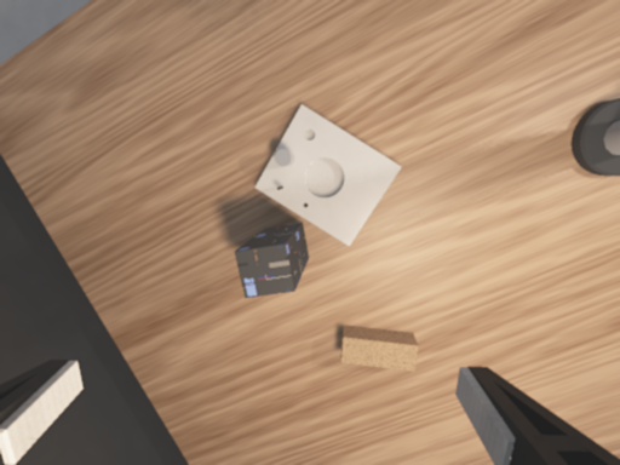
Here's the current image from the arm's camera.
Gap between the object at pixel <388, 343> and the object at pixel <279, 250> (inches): 4.4 inches
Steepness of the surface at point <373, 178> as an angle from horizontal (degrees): 0°
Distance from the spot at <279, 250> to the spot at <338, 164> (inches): 6.6 inches
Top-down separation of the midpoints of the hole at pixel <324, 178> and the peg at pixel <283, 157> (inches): 2.2 inches
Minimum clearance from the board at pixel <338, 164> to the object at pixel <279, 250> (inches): 0.3 inches
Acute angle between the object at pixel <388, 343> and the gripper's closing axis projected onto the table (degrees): 3°
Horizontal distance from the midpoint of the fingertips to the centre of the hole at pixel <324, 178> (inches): 1.6 inches
